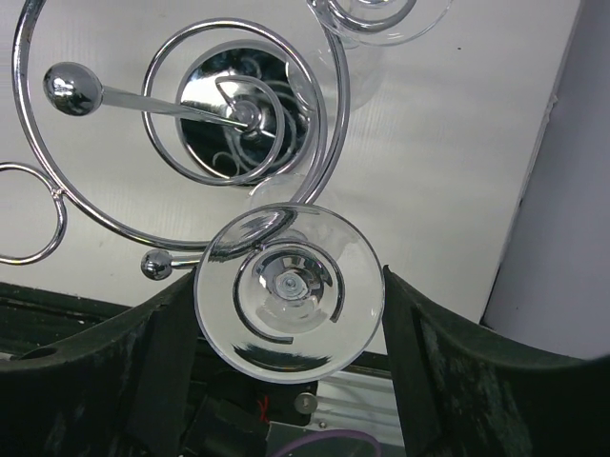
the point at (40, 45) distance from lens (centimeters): 38.1
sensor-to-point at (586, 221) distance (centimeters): 34.8
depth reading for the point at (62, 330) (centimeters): 44.7
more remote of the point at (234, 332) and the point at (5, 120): point at (5, 120)
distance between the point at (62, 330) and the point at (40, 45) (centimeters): 32.0
